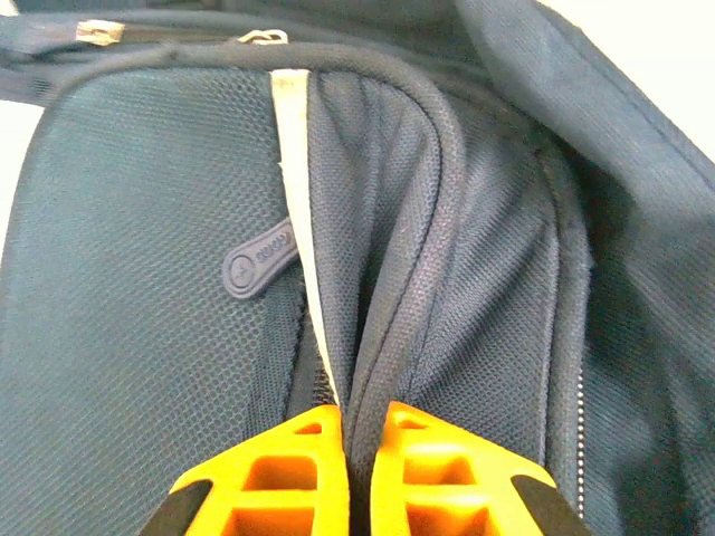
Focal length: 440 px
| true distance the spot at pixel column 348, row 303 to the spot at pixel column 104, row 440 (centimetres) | 8.3 |
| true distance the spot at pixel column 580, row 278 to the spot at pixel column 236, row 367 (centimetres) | 8.9 |
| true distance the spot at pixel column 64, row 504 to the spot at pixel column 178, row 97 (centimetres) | 11.9 |
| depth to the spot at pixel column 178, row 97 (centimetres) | 12.9 |
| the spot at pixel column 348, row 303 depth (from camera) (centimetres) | 9.3 |
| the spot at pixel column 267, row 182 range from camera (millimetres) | 118 |
